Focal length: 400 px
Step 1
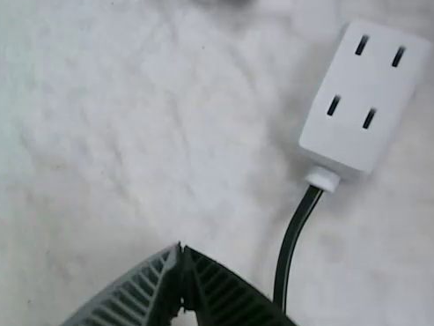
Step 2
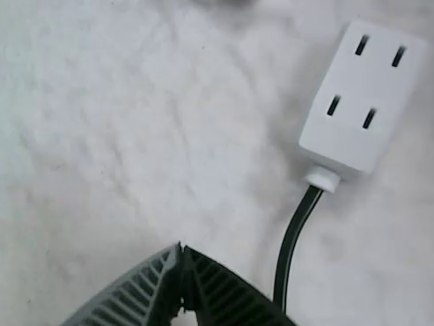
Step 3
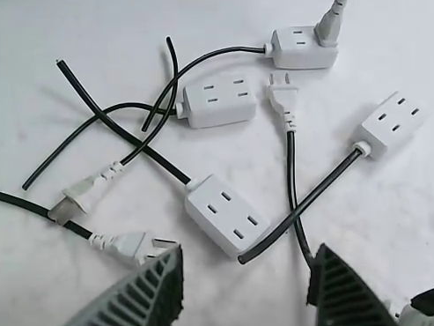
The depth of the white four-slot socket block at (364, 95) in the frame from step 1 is one hundred twenty millimetres.
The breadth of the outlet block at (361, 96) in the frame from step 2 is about twenty-five millimetres.
